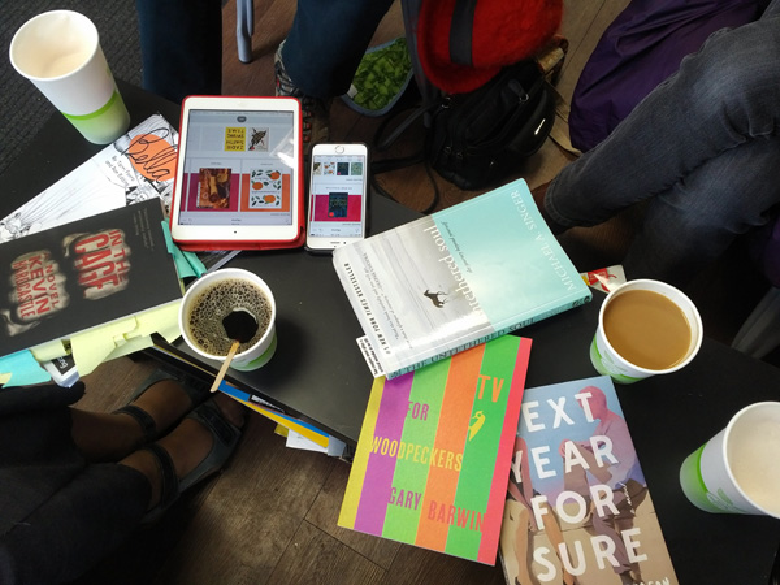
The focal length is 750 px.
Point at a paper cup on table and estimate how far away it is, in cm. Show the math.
Pixel: (72, 73)
Opposite edges: (33, 18), (118, 137)
Span in the image = sqrt((118 - 33)^2 + (137 - 18)^2) = 146 px
Real span ≈ 14.7 cm
Depth = focal length * real span / span in the image = 750 * 14.7 / 146 = 75.5 cm
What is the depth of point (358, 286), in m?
0.729
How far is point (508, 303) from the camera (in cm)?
71.8
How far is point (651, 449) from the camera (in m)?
0.692
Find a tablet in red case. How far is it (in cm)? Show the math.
Pixel: (239, 174)
Opposite edges: (232, 248), (246, 98)
Span in the image = sqrt((246 - 232)^2 + (248 - 98)^2) = 151 px
Real span ≈ 15.4 cm
Depth = focal length * real span / span in the image = 750 * 15.4 / 151 = 76.5 cm
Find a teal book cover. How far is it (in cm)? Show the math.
Pixel: (458, 278)
Opposite edges: (354, 310), (562, 250)
Span in the image = sqrt((562 - 354)^2 + (310 - 250)^2) = 216 px
Real span ≈ 21.1 cm
Depth = focal length * real span / span in the image = 750 * 21.1 / 216 = 73.3 cm
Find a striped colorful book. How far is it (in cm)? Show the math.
Pixel: (440, 453)
Opposite edges: (395, 538), (497, 338)
Span in the image = sqrt((497 - 395)^2 + (538 - 338)^2) = 225 px
Real span ≈ 20.4 cm
Depth = focal length * real span / span in the image = 750 * 20.4 / 225 = 68.0 cm
